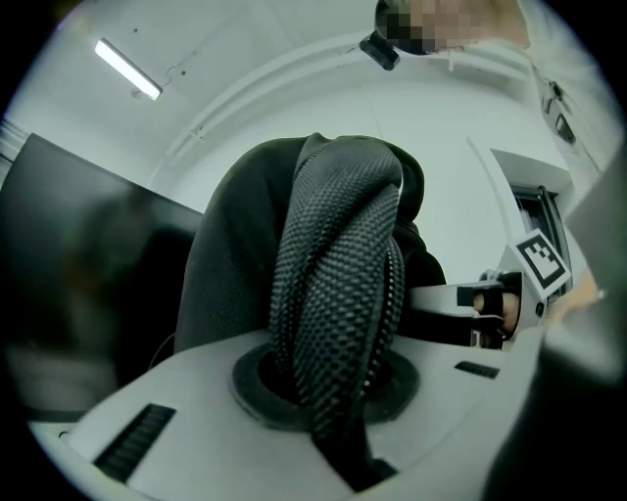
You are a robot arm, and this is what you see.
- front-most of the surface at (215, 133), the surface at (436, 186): the surface at (436, 186)
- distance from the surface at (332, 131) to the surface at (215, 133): 195.1 centimeters
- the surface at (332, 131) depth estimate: 80.0 centimeters
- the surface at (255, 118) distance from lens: 135.0 centimeters
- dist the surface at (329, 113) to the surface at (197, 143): 199.1 centimeters
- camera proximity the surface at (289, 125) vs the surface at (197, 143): the surface at (289, 125)
